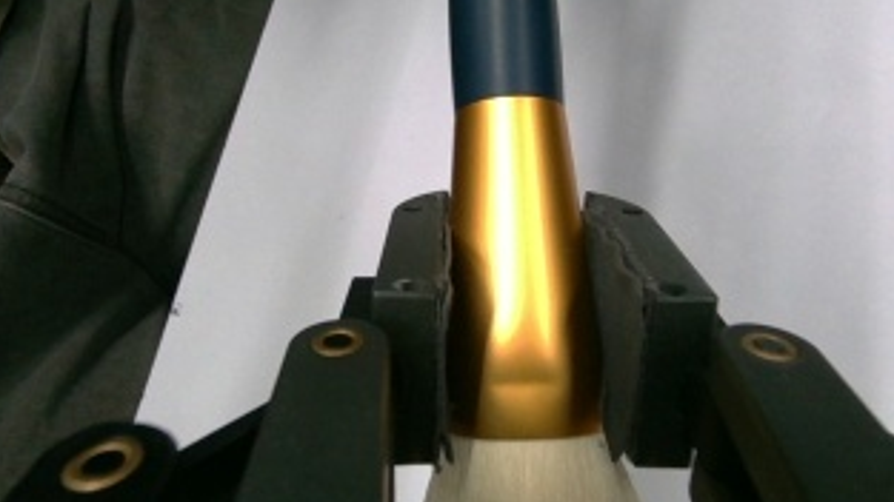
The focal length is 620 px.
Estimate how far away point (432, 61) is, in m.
0.218
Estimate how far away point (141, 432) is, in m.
0.061
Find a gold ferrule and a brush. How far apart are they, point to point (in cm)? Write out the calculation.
Gold ferrule: pixel (524, 332), depth: about 9.0 cm
Brush: pixel (532, 483), depth: about 8.0 cm
Gap in the image plane: about 1.8 cm
Depth gap = 9.0 - 8.0 = 1.0 cm
Straight-line distance = sqrt(gap in the image plane^2 + depth gap^2) = sqrt(1.8^2 + 1.0^2) = 2.1 cm
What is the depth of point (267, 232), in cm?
19.9
